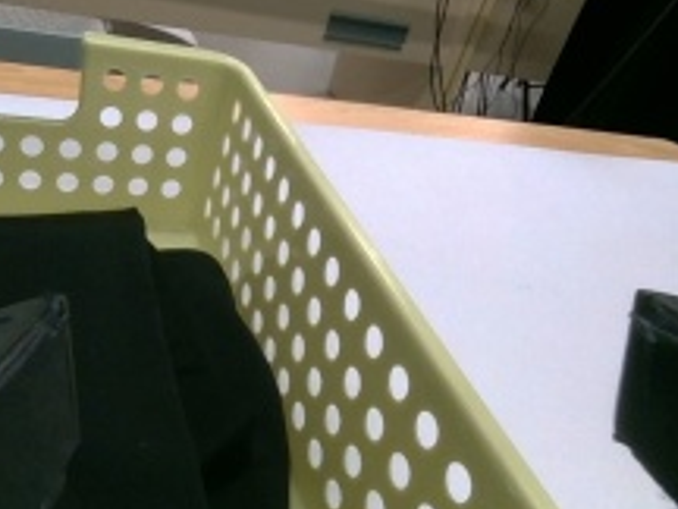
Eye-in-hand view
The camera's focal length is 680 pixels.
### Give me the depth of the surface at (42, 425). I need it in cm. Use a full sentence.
The distance between the lens and the surface at (42, 425) is 8.3 cm.

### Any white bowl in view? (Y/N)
N

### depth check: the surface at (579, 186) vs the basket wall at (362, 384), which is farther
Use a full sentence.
Measured from the camera, the farther of the surface at (579, 186) and the basket wall at (362, 384) is the surface at (579, 186).

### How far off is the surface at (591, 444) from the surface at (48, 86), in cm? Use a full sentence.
The segment joining the surface at (48, 86) and the surface at (591, 444) has a length of 38.6 cm.

